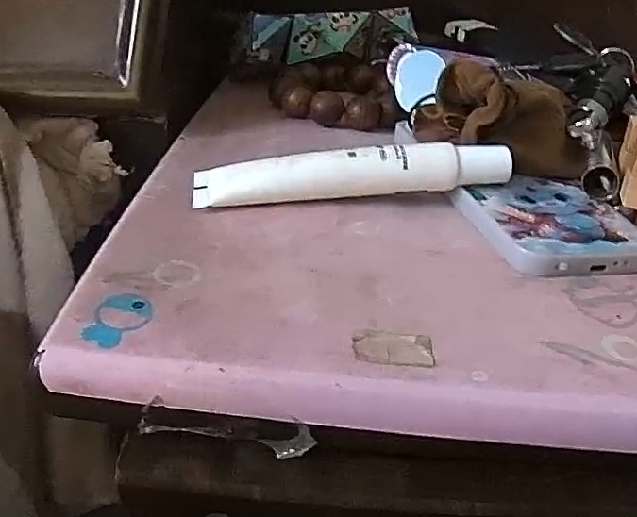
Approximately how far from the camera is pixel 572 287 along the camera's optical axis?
0.848 feet

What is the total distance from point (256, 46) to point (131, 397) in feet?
0.887

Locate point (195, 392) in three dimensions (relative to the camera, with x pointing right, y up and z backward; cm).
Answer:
(-3.6, -3.8, -20.1)

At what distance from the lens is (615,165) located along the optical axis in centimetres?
30.9

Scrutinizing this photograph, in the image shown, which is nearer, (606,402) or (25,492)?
(606,402)

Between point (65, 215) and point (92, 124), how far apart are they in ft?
0.172

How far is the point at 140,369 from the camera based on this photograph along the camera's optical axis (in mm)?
202

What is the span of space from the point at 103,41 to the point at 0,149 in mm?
76

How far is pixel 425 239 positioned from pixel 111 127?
0.183 meters

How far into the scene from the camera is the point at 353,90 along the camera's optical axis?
1.436 ft

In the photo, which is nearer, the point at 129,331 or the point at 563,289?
the point at 129,331

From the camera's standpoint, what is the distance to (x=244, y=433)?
0.682ft

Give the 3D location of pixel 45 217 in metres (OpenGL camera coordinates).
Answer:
(-0.127, 0.022, -0.312)

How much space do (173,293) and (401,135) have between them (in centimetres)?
17.6

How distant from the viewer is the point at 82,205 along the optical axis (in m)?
0.348

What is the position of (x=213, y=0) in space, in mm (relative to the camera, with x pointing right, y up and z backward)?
(-69, 159, -417)

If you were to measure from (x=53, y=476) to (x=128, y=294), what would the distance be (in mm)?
124

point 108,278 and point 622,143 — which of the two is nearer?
point 108,278

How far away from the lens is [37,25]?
0.338 meters

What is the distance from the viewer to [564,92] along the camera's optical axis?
14.57 inches

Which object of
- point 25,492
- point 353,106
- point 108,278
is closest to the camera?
point 108,278

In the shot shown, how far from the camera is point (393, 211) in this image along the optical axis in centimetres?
29.8

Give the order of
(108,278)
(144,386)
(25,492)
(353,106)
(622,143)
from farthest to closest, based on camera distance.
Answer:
1. (353,106)
2. (622,143)
3. (25,492)
4. (108,278)
5. (144,386)
